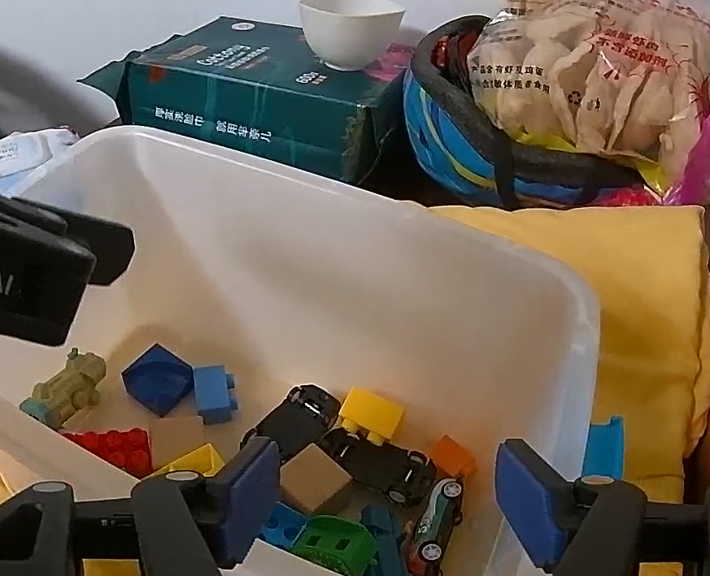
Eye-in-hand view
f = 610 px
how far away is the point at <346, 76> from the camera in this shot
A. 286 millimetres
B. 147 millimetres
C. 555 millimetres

C.

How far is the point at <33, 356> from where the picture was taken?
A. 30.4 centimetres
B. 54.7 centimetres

A.

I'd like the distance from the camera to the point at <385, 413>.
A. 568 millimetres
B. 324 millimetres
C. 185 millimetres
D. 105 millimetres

B.

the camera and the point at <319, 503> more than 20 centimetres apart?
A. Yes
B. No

A.

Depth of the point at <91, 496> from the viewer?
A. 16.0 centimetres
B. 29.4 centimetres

A.

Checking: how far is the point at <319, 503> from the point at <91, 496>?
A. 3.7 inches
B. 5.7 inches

B.

